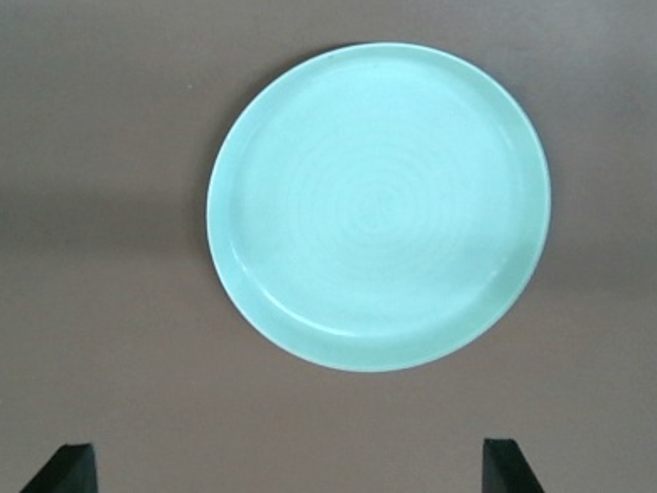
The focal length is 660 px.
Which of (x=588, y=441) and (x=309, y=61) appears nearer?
(x=309, y=61)

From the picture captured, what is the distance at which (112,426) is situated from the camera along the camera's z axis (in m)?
0.40

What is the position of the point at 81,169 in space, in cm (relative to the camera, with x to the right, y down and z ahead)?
(-13.1, -4.1, 34.4)

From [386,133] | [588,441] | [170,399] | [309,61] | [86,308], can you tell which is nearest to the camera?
[309,61]

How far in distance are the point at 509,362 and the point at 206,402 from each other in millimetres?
188

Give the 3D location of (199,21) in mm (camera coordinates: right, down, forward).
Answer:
(-65, -114, 323)

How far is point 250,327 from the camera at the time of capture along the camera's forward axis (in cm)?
38.7

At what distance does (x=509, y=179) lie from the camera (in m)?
0.36

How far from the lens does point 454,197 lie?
0.36 meters

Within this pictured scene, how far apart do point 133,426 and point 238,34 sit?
0.24 m

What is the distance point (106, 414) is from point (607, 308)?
311 millimetres

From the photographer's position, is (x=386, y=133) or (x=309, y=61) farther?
(x=386, y=133)

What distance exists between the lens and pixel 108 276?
0.37 metres

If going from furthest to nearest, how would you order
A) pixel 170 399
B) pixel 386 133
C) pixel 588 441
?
pixel 588 441
pixel 170 399
pixel 386 133

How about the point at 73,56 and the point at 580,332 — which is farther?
the point at 580,332

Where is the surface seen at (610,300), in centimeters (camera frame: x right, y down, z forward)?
(17.4, 3.3, 40.1)

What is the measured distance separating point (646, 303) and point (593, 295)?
0.117ft

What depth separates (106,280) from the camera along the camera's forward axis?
36.8 cm

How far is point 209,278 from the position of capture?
0.37 m

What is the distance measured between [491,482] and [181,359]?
0.902 ft

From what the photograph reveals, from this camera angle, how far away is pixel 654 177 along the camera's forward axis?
0.38 metres

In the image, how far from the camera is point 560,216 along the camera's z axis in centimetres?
37.9

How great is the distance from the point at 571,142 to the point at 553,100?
2.7cm
